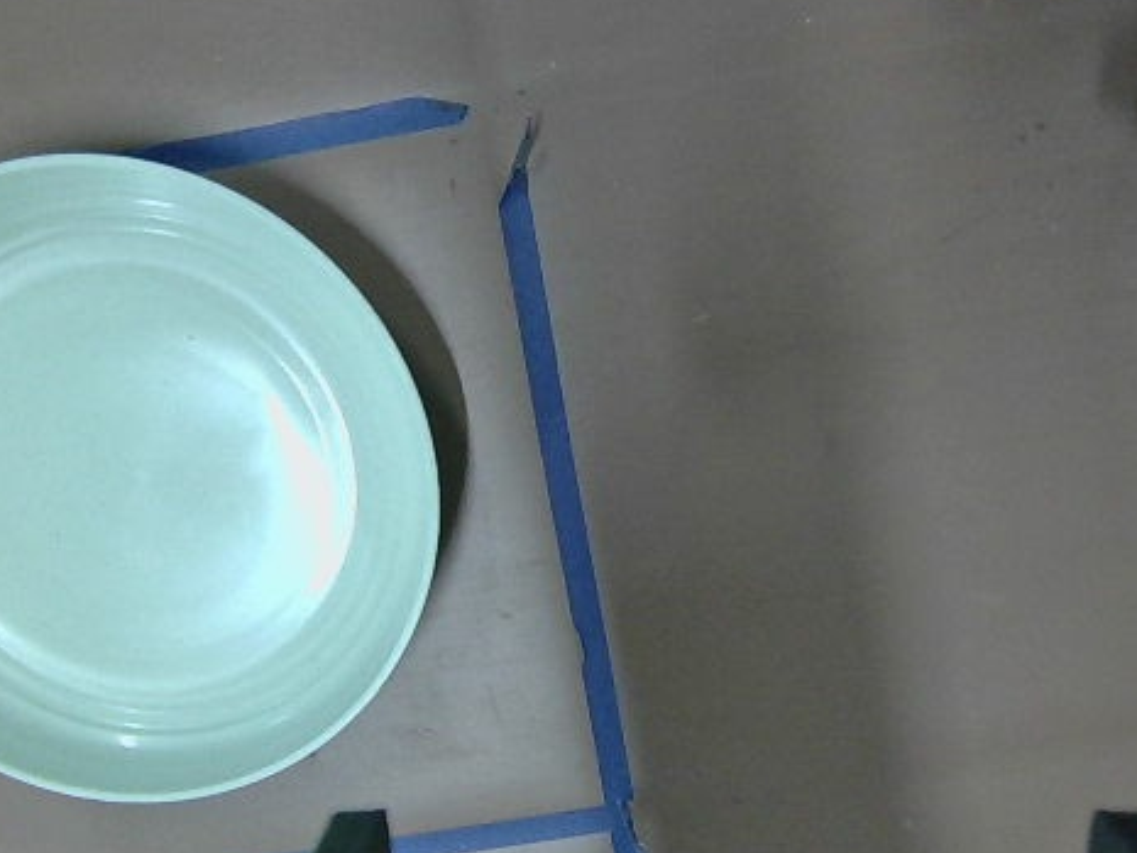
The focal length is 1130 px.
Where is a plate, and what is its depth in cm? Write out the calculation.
Position in the image: (128, 475)
Endpoints: (135, 160), (135, 802)
Size in pixels = 802 - 160 = 642 px
Actual size ~ 19.9 cm
Distance = focal length * actual size / size in pixels = 1130 * 19.9 / 642 = 35.0 cm
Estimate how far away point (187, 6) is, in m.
0.333
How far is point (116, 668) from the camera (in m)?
0.373
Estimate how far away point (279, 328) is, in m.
0.348
